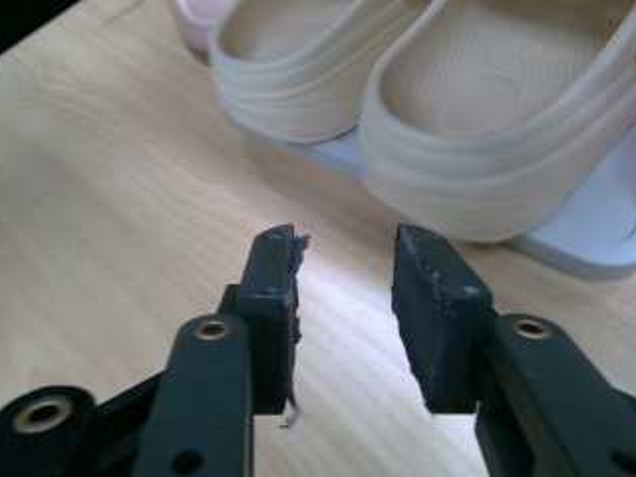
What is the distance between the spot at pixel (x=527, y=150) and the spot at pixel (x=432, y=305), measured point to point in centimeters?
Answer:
8.6
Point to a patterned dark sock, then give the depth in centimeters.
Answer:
Not found
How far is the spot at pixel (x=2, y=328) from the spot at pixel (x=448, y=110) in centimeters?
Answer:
24.5
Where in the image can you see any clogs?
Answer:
(x=446, y=110)
